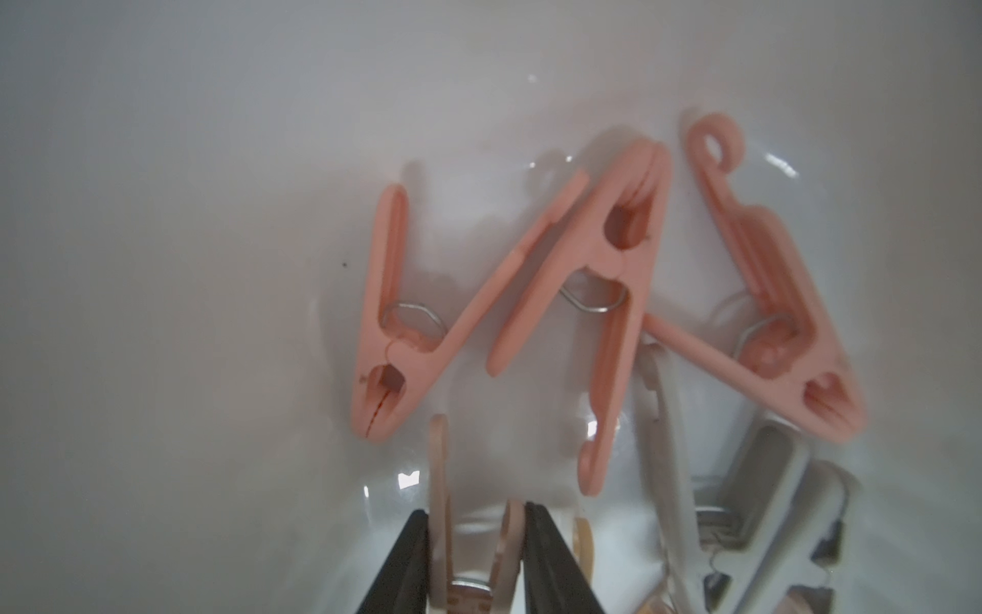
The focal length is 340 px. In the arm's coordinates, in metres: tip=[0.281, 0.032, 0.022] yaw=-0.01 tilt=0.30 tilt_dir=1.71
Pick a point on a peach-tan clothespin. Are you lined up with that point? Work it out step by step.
Peach-tan clothespin: at (439, 478)
Going straight down, the gripper lands at: (479, 501)
Offset right in the image ≈ -0.010 m
Offset up in the image ≈ 0.014 m
Image right, in the arm's axes = (cos(yaw), sin(yaw)) = (cos(-0.01), sin(-0.01)) = (1.000, -0.010)
Image up, in the arm's axes = (-sin(yaw), cos(yaw)) = (0.010, 1.000)
Move = offset right × image right + offset up × image up = -0.010 × (1.000, -0.010) + 0.014 × (0.010, 1.000) = (-0.010, 0.014) m
New position = tip + move = (0.281, 0.032) + (-0.010, 0.014) = (0.271, 0.046) m
Distance to move = √((-0.010)² + 0.014²) = 0.017 m
Lined up (within 0.02 m)? 0.017 < 0.02, so yes
